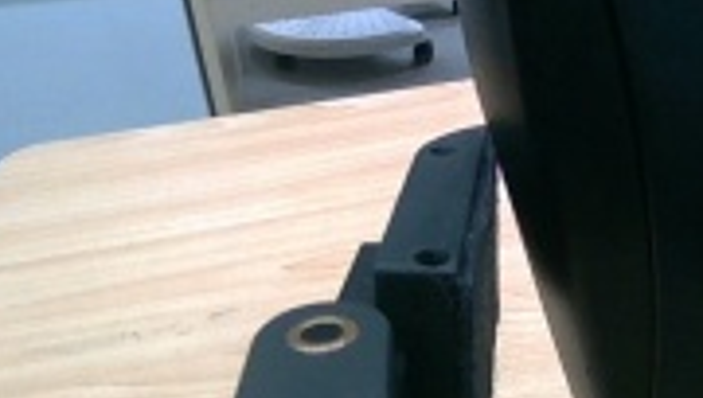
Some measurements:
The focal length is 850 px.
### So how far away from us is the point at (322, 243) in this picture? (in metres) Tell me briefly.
Approximately 0.45 m.

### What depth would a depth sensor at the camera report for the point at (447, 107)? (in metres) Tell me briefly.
Looks like 0.56 m.

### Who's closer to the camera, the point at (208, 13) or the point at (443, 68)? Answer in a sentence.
The point at (208, 13) is nearer the lens.

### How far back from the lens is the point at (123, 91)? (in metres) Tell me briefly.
Around 1.54 m.

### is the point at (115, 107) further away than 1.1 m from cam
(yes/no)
yes

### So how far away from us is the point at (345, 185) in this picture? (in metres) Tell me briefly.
Maybe 0.49 m.

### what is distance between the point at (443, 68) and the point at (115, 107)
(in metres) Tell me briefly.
Roughly 0.82 m.

